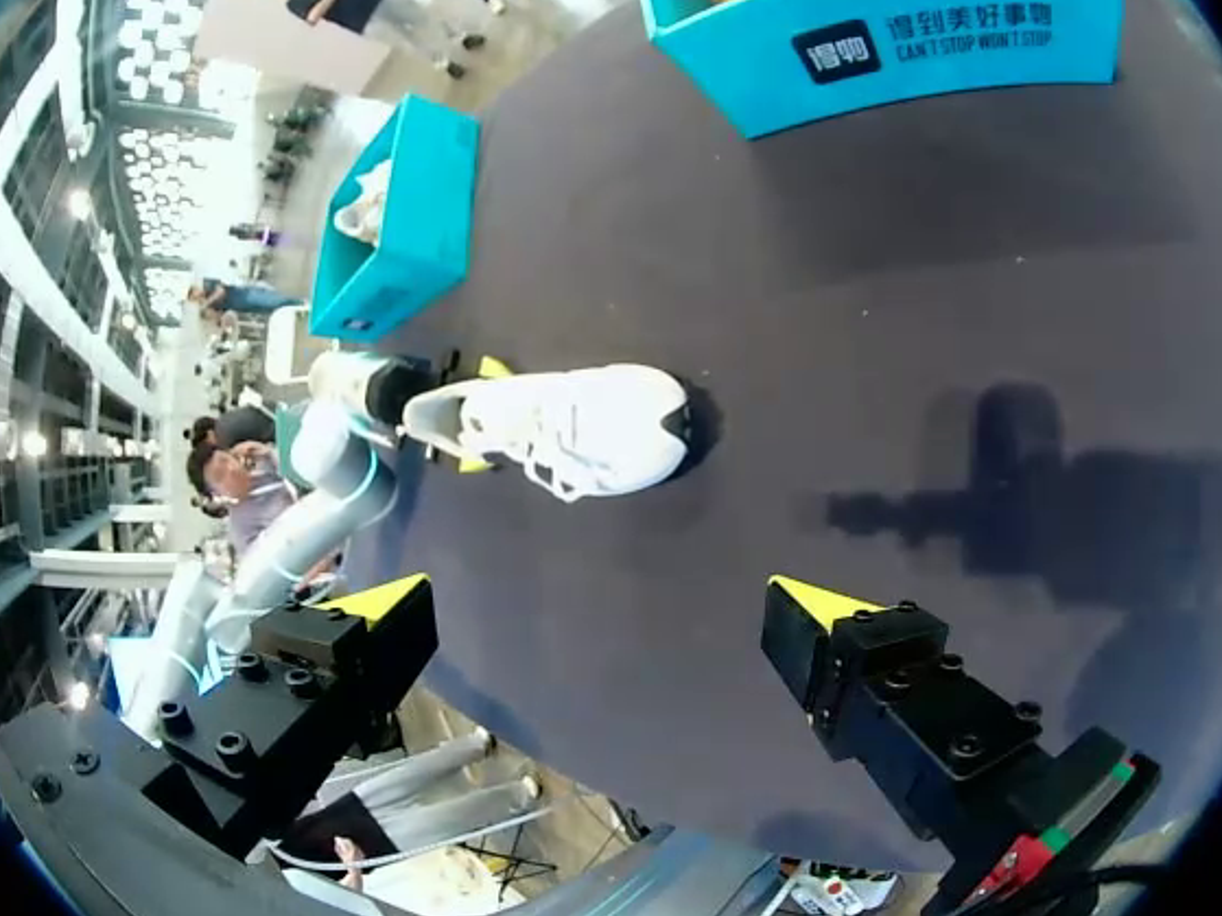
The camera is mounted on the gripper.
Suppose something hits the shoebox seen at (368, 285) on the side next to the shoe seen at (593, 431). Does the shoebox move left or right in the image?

left

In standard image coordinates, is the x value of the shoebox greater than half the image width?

no

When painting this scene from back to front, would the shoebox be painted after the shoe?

no

